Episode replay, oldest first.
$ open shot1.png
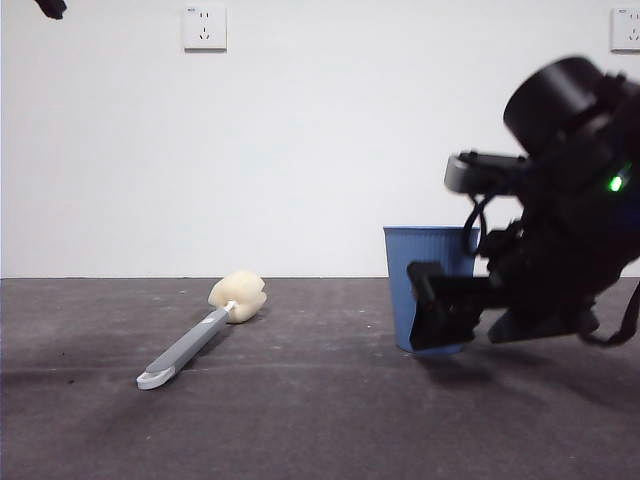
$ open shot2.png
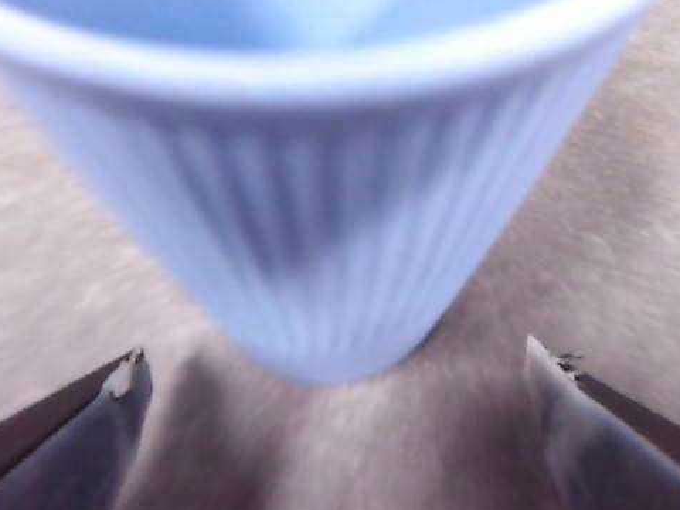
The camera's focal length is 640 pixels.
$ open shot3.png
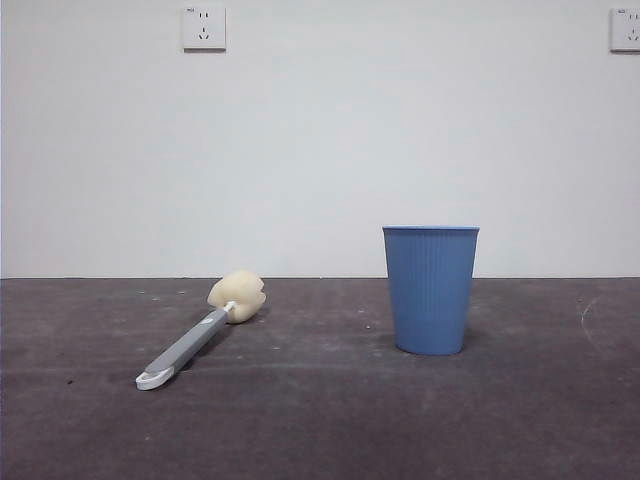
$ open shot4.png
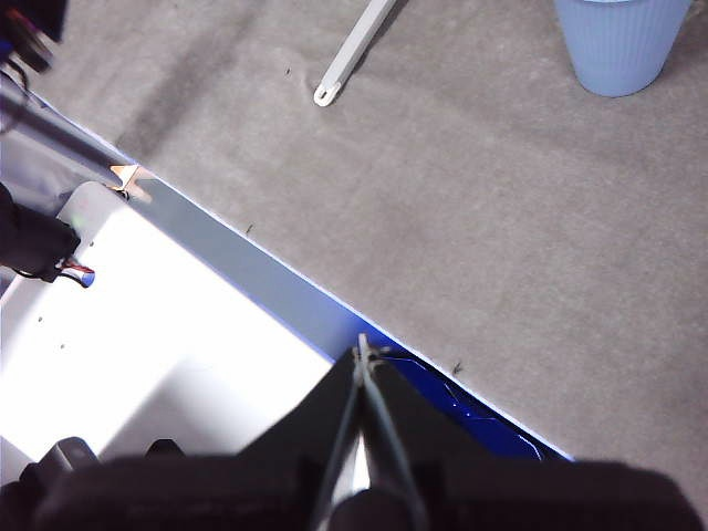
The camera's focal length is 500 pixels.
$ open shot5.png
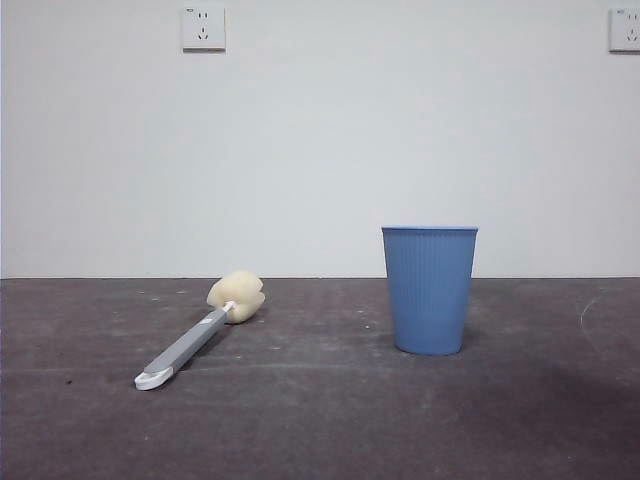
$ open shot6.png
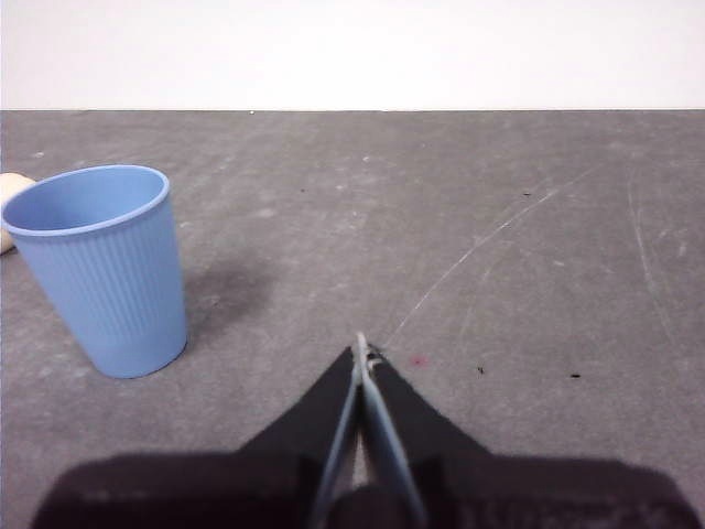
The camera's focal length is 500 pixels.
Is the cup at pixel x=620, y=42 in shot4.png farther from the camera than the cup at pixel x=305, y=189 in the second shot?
Yes.

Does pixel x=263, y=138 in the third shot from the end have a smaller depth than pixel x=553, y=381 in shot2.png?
No.

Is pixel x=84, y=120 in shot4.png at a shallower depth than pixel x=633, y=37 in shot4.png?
No.

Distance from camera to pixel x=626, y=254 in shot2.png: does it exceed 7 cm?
Yes.

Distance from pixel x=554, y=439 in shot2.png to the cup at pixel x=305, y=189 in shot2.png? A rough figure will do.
8 cm.

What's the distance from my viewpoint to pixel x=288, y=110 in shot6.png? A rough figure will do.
74 cm.

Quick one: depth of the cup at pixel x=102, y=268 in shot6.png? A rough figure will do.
24 cm.

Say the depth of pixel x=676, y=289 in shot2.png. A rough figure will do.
15 cm.

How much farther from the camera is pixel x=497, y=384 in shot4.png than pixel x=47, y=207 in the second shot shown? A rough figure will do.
16 cm.

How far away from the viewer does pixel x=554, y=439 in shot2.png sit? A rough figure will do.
11 cm.

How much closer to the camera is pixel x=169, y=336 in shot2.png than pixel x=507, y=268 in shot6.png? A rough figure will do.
23 cm.

